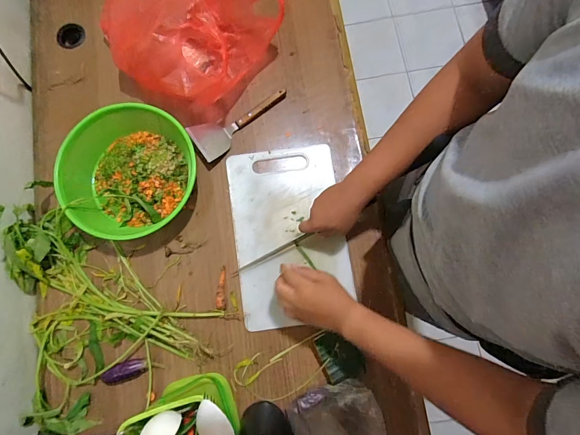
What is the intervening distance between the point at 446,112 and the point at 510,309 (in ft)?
0.900

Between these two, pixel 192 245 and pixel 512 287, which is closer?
pixel 512 287

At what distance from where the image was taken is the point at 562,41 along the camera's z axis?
250 mm

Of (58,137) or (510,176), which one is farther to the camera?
(58,137)

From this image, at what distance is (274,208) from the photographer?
0.687m

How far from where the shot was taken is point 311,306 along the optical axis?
526mm

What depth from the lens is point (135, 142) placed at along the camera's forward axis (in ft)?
2.258

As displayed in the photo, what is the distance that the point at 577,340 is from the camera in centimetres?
24.5

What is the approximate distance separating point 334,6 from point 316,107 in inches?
10.28

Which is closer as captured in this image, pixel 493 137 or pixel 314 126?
pixel 493 137

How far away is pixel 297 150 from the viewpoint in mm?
716

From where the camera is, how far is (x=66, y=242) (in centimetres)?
63.4

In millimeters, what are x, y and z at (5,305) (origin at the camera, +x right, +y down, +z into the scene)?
(-620, 191, 672)

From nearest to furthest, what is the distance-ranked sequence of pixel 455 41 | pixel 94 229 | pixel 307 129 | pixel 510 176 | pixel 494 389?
1. pixel 510 176
2. pixel 494 389
3. pixel 94 229
4. pixel 307 129
5. pixel 455 41

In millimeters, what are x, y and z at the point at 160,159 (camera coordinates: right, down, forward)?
(-274, -122, 669)

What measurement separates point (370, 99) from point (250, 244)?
1.181 metres

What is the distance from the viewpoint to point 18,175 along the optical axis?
2.336 feet

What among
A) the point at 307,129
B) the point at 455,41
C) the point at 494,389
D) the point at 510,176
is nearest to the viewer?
the point at 510,176

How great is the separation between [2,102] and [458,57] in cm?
85.8

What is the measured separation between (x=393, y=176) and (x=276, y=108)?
1.092 feet

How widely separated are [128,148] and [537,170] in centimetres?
69.7

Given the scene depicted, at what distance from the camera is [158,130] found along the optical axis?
27.55 inches

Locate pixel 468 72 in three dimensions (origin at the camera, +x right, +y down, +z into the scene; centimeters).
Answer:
(22.8, -18.7, 43.5)
